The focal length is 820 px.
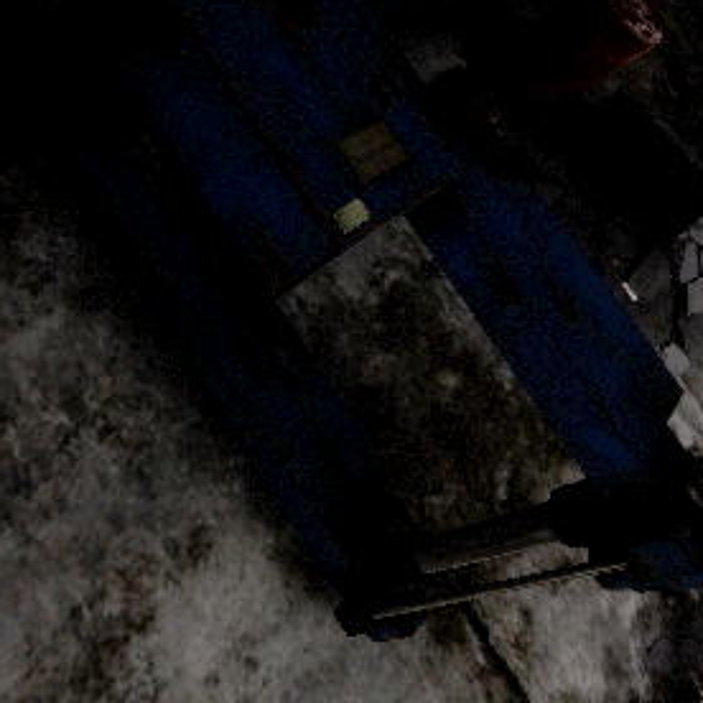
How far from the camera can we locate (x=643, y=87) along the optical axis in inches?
282

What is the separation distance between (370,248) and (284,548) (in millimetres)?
1594

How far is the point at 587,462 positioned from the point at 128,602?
5.36 feet

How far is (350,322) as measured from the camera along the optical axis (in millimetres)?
4010

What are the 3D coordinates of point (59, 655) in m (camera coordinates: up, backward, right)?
(-0.92, -2.81, -0.92)

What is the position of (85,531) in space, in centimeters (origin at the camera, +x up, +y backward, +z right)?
(-58, -295, -91)

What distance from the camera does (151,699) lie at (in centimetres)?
295

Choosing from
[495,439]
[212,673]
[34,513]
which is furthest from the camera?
[495,439]

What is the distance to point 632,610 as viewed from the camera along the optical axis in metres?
4.64

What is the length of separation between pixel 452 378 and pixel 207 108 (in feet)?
9.25

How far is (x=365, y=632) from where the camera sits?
3.25 meters

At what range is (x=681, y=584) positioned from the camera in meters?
2.37

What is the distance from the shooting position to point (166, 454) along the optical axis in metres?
3.22

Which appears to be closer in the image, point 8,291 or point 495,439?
point 8,291

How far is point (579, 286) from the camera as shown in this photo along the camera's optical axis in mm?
2405

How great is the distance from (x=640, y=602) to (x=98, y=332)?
3247 mm

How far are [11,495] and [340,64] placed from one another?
6.05ft

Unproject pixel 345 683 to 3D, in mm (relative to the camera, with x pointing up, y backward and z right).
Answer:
(-1215, -3426, -23)

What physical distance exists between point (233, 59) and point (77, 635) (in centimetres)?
201

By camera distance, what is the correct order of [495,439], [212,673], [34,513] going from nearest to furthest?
[34,513] < [212,673] < [495,439]

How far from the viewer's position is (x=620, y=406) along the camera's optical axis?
89.7 inches

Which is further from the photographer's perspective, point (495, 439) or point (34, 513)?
point (495, 439)
